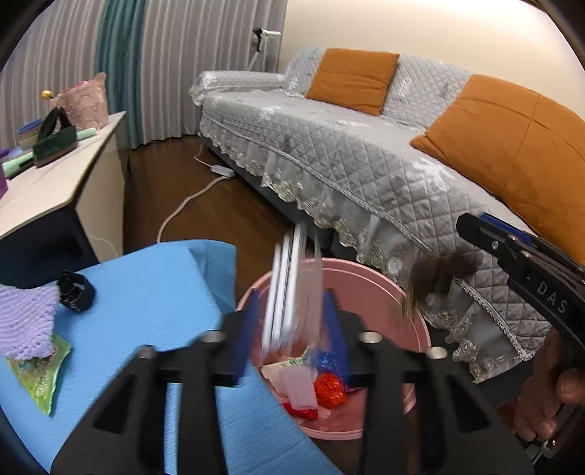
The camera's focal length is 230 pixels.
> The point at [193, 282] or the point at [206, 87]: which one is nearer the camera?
The point at [193, 282].
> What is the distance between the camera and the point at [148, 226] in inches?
29.5 inches.
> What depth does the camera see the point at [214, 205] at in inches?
35.8 inches.
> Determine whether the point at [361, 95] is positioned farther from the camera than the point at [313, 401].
Yes.
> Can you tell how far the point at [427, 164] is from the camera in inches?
14.1 inches.
